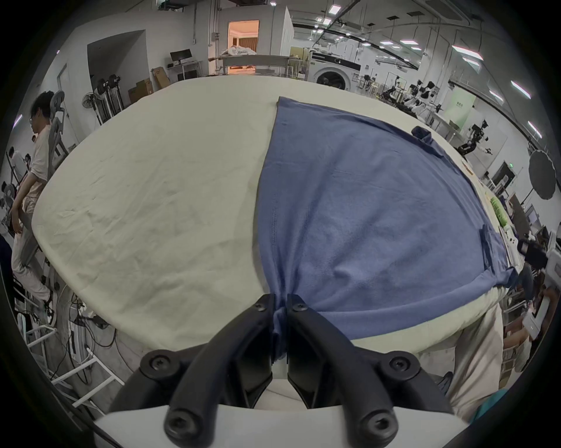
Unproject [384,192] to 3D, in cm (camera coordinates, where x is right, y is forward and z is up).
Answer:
(15.0, 20.7, 4.7)

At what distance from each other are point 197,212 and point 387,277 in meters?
0.213

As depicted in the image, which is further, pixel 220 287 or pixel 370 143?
pixel 370 143

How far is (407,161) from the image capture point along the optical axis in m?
0.270

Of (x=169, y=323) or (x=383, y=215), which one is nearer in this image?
(x=169, y=323)

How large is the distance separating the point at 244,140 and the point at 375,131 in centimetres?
32.2

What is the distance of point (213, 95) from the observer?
0.391 m

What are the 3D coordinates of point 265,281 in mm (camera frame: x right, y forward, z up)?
(-13, 132, -48)

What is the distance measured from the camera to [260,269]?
13.7cm

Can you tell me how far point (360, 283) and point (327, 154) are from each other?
18.5cm

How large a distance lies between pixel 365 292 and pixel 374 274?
2.2cm

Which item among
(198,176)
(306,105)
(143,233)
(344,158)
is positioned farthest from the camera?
(306,105)

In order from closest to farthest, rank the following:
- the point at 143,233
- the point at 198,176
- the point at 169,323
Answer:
1. the point at 169,323
2. the point at 143,233
3. the point at 198,176

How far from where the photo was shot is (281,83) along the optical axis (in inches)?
23.12

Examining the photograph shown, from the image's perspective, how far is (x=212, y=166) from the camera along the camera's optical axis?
18.5 cm

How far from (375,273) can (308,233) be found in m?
0.086

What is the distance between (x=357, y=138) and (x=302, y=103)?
175 mm

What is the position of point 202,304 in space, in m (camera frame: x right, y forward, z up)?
(-0.064, 0.115, -0.066)

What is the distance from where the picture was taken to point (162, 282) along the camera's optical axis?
0.114 m

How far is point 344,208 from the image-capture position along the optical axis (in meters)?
0.182

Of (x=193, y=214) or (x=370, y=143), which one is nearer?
(x=193, y=214)

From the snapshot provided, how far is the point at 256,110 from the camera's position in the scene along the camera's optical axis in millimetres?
316

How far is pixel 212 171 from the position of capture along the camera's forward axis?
181 millimetres
